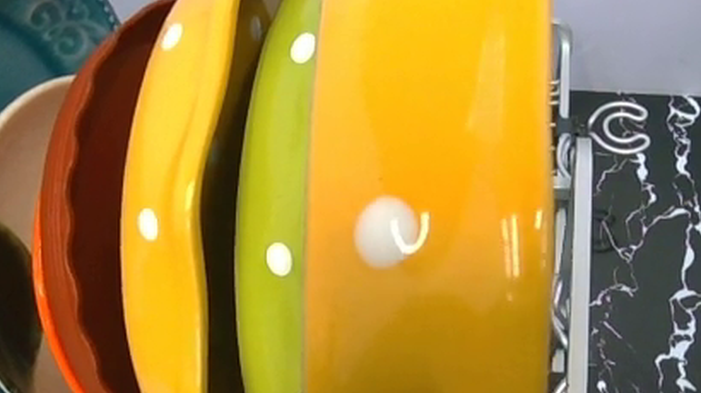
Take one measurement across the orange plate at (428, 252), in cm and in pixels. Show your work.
True span: about 2.5 cm
Edge pixels: (306, 268), (550, 273)
Span in the image = sqrt((550 - 306)^2 + (273 - 268)^2) = 244 px
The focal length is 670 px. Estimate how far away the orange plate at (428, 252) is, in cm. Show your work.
Depth = focal length * true span / span in the image = 670 * 2.5 / 244 = 6.9 cm
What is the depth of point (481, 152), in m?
0.07
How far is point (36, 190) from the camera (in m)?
0.24
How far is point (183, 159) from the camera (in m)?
0.14
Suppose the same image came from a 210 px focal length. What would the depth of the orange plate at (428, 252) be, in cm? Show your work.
Depth = focal length * true span / span in the image = 210 * 2.5 / 244 = 2.2 cm
